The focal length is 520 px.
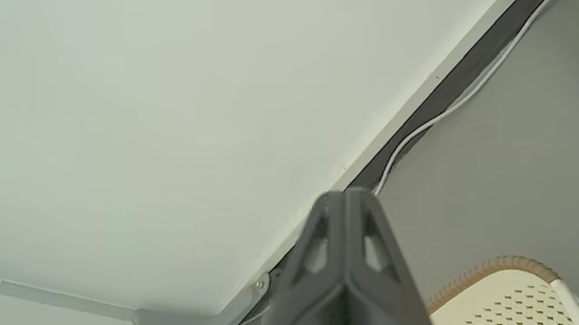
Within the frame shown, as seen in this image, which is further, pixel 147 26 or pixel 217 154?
pixel 217 154

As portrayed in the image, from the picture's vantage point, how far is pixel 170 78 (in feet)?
2.054

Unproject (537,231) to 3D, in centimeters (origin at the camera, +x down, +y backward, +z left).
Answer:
(7.0, -50.8, -25.0)

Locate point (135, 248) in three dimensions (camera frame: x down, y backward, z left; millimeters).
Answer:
(130, -803, 229)

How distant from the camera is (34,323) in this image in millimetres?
784

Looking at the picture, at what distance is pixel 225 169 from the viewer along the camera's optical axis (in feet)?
2.387

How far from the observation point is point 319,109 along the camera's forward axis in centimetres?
68.1

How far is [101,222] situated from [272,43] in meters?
0.364

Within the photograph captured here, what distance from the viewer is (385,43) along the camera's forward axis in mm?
630

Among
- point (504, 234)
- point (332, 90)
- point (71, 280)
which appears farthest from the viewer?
point (71, 280)

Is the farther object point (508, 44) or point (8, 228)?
point (8, 228)

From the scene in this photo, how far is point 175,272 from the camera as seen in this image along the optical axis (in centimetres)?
84.9

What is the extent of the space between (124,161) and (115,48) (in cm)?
16.4

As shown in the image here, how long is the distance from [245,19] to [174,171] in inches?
9.47

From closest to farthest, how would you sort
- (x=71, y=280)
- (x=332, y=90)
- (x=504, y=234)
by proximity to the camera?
(x=504, y=234)
(x=332, y=90)
(x=71, y=280)

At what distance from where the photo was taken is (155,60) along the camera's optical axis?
609 mm

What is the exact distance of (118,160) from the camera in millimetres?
695

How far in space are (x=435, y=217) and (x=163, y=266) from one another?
0.437 metres

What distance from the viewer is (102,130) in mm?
664

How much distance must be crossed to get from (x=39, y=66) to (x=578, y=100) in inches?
22.84

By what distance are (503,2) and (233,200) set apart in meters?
0.446

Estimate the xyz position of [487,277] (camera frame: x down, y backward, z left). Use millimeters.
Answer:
(90, -396, -155)

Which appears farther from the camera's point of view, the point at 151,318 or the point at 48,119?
the point at 151,318
